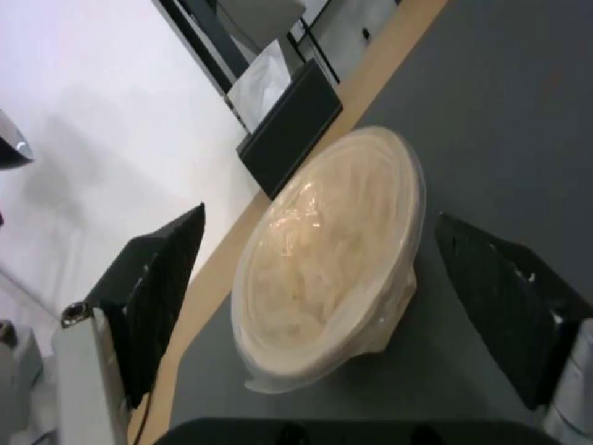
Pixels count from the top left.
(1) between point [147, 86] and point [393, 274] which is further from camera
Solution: point [147, 86]
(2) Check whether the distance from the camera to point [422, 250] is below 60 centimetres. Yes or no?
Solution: yes
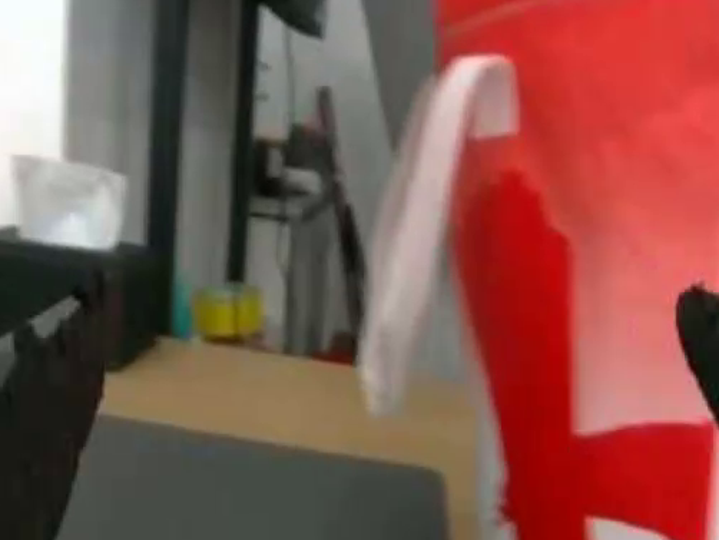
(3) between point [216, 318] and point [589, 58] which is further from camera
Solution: point [216, 318]
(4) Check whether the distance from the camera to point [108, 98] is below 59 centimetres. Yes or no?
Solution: no
